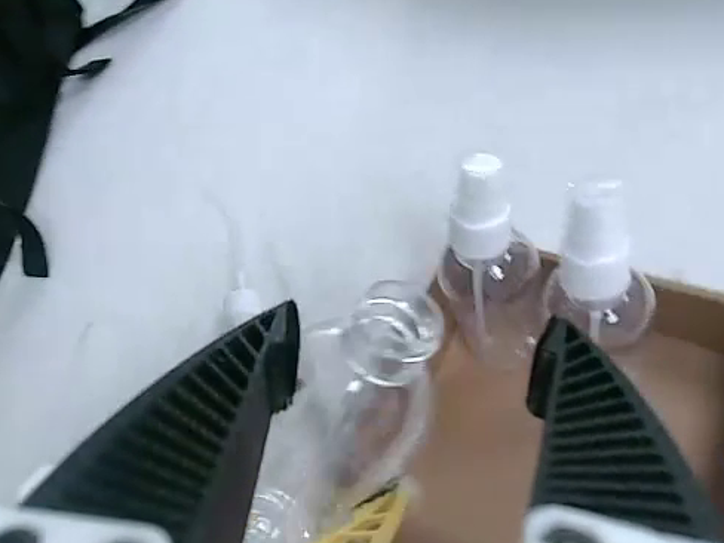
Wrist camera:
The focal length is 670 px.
> Of the spot at (x=319, y=168) and the spot at (x=6, y=531), which one is farther from the camera?
spot at (x=319, y=168)
> Taking depth into account, what's the distance between the spot at (x=340, y=132) and the spot at (x=27, y=201)? Use centimeters.
27.9
> Between the spot at (x=6, y=531) and the spot at (x=677, y=460), what's the distance? Use centimeters.
8.5
